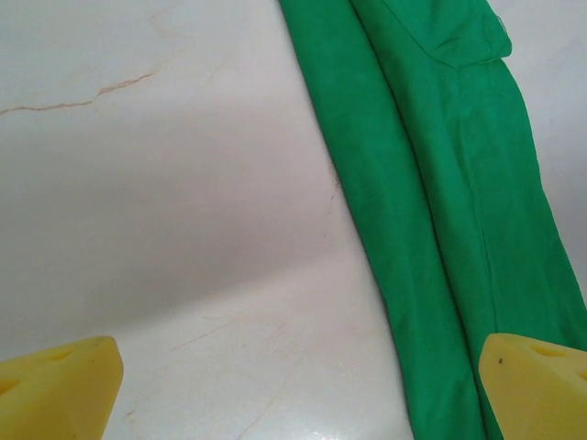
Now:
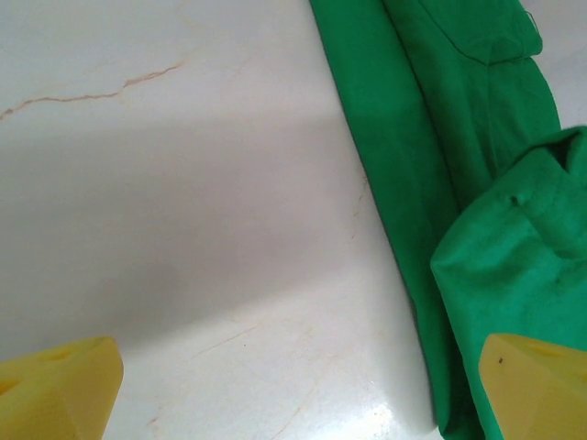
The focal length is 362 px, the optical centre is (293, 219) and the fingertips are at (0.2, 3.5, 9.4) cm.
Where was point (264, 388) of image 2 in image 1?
[238, 381]
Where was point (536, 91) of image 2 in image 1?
[506, 93]
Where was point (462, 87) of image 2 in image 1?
[432, 91]
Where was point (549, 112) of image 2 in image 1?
[520, 113]
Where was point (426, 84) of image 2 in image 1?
[397, 90]
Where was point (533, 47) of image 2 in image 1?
[502, 49]
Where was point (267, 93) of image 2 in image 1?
[240, 97]
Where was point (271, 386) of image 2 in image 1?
[244, 380]
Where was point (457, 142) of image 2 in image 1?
[428, 146]
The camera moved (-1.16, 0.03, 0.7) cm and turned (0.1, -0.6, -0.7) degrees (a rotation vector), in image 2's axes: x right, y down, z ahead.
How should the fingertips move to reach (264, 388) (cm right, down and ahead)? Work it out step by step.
Match in image 1: (238, 381)
Lens distortion: small
Without the rotation = (238, 381) rotated by (-0.1, 0.6, 0.7) degrees = (240, 381)
Shift in x = 240 - 264 = -24 px
Pixels from centre = 240 - 293 = -53 px
Depth = (focal length × move right - pixels from centre × move ahead) / shift = (362 × (-1.16) - (-53) × 0.7) / (-24) = (-419.92 - (-37.1)) / (-24) = -382.82 / (-24) = 16.0 cm
Right of the camera = (x - centre x) × depth / focal length = (264 - 293) × 16.0 / 362 = -1.3 cm
Down from the camera = (y - centre y) × depth / focal length = (388 - 219) × 16.0 / 362 = 7.5 cm
From the fingertips = (right, down, depth) - fingertips = (-1.3, 7.5, 16.0) - (0.2, 3.5, 9.4) = (-1.5, 4.0, 6.6) cm
Would the fingertips close on that exact spot? no
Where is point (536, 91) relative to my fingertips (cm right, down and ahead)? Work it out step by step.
Match in image 1: (506, 93)
Lens distortion: small
Without the rotation = (506, 93) rotated by (-0.1, 0.6, 0.7) degrees = (513, 96)
Shift in x = 513 - 536 = -23 px
Pixels from centre = 513 - 293 = 220 px
Depth = (focal length × move right - pixels from centre × move ahead) / shift = (362 × (-1.16) - 220 × 0.7) / (-23) = (-419.92 - 154) / (-23) = -573.92 / (-23) = 25.0 cm
Right of the camera ≈ 17.0 cm
Down from the camera ≈ -9.0 cm
From the fingertips = (right, down, depth) - fingertips = (17.0, -9.0, 25.0) - (0.2, 3.5, 9.4) = (16.8, -12.5, 15.6) cm
Would the fingertips close on that exact spot? no
